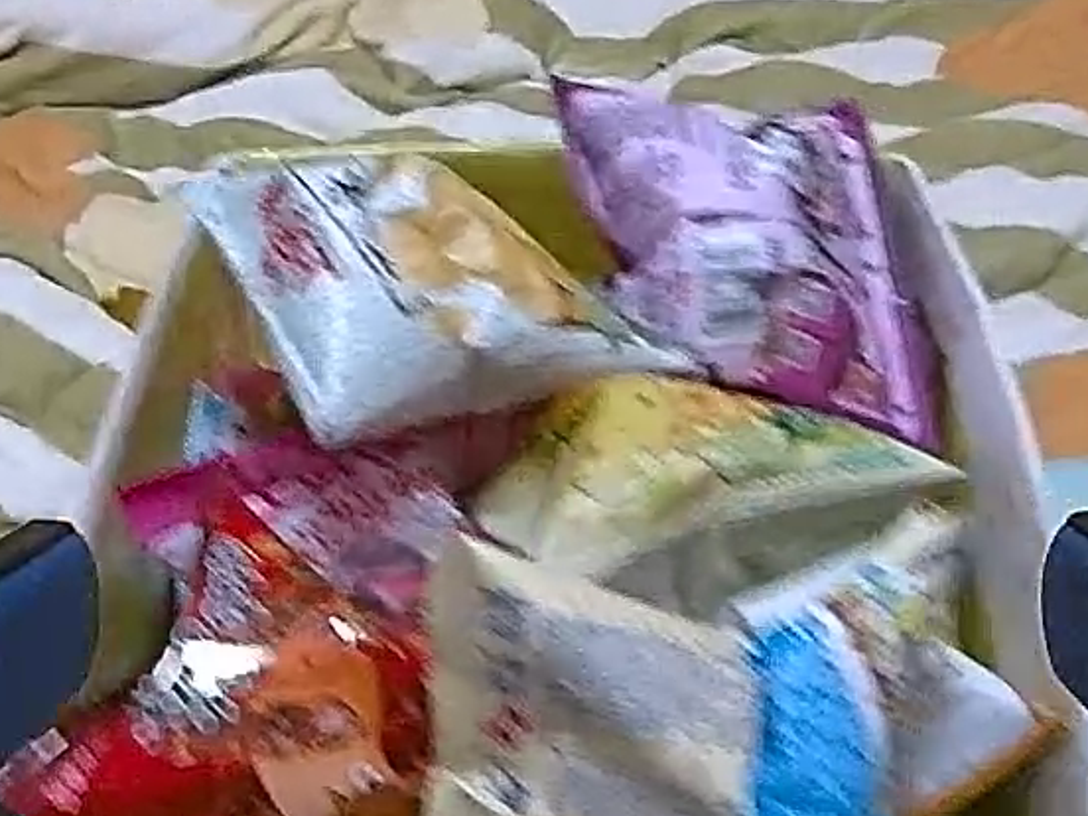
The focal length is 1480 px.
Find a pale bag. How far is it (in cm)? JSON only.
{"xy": [399, 298], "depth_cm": 36.4}
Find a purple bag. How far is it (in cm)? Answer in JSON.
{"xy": [753, 239], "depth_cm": 41.9}
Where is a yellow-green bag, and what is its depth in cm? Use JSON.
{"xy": [714, 466], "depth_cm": 34.2}
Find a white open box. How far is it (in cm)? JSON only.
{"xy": [970, 357], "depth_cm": 43.4}
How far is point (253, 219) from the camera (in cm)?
38.9
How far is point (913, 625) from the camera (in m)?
0.29
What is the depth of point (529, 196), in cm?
51.7
